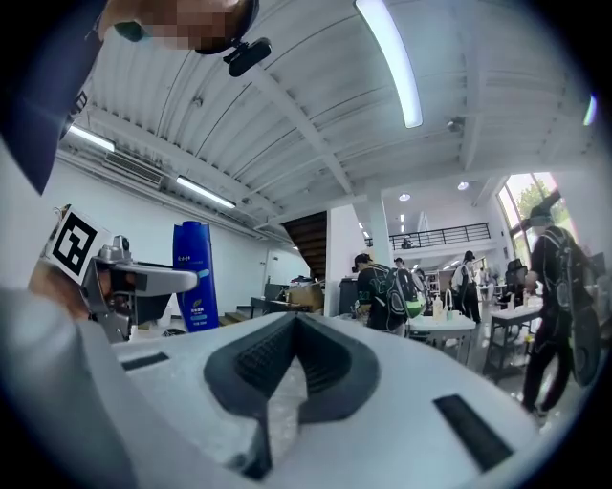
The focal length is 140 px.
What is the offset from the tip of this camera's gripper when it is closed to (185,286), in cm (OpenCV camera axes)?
(-13.4, 0.0, 4.0)

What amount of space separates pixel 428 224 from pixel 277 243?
23.750 ft

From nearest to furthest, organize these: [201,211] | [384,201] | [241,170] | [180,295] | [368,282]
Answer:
[180,295] < [368,282] < [241,170] < [201,211] < [384,201]

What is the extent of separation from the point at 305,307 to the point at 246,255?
2.717 metres

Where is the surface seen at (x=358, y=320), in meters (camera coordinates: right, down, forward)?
(0.645, 0.858, 1.425)

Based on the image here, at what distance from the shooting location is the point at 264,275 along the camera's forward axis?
4592 mm

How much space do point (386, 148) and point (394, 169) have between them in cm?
44.5

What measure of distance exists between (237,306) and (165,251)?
2317mm

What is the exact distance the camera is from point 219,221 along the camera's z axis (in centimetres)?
317.7

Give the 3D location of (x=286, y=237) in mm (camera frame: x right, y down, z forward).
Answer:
(-423, -178, 4530)

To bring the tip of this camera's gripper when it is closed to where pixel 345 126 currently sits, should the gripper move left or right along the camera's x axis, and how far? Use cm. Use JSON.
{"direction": "right", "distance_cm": 53.4}

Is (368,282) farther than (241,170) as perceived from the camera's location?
No

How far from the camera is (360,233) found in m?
4.391

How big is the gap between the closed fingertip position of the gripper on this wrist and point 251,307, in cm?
261.9

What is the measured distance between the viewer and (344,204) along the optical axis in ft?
8.216

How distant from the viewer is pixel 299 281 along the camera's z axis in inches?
134.16

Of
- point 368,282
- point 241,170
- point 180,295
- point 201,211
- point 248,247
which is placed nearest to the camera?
point 180,295

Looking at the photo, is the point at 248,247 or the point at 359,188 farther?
the point at 248,247

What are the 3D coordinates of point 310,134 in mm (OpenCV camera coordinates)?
(116, -1199, 1370)

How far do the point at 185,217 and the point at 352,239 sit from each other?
408.1 centimetres

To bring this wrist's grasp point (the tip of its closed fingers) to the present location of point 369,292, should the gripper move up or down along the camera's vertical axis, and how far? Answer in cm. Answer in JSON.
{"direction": "down", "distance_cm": 36.7}

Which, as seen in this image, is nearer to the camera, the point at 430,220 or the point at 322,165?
the point at 322,165

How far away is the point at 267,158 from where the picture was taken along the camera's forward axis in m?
1.902

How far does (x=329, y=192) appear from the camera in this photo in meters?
2.490

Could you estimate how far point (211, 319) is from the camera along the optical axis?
17.3 centimetres

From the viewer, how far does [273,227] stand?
4082 mm

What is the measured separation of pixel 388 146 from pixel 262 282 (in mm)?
4592
